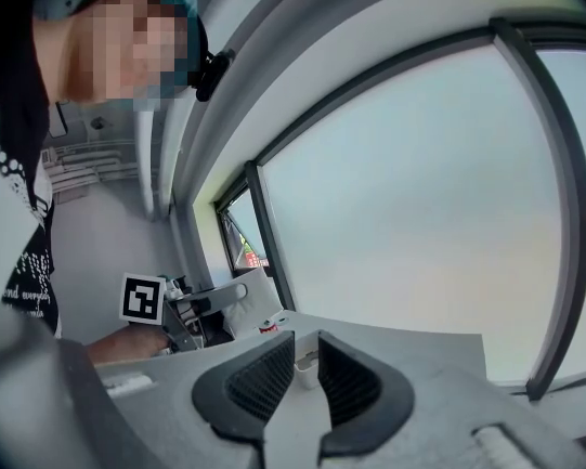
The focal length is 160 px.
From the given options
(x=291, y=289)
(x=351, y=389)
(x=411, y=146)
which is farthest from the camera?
(x=291, y=289)

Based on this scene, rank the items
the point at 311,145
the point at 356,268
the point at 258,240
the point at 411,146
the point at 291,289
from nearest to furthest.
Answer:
the point at 411,146 < the point at 356,268 < the point at 311,145 < the point at 291,289 < the point at 258,240

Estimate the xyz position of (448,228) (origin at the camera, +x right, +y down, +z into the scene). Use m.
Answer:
(0.631, -0.041, 0.504)

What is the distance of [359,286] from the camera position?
0.857 meters

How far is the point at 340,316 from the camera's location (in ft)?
3.237

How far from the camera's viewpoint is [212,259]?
175.8 cm

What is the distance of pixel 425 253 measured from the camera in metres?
0.587

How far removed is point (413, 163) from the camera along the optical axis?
572 mm

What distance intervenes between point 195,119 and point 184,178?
0.810 meters

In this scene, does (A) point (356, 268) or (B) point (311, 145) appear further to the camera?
(B) point (311, 145)

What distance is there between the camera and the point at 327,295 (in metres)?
1.038

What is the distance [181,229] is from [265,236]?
1.645 meters

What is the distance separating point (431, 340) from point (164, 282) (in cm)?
59.3

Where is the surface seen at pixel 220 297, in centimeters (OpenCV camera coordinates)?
(-11.2, 9.3, 23.0)

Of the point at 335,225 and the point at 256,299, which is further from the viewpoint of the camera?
the point at 335,225

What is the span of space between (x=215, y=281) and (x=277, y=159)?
1.415 meters

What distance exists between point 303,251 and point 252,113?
883 mm

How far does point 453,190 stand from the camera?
1.549 ft

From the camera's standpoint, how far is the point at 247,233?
5.939ft

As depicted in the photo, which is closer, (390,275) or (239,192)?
(390,275)

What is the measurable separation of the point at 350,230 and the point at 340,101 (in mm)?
688

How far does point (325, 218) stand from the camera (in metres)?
0.954

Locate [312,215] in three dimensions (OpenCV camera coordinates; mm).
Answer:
(121, -123, 1021)
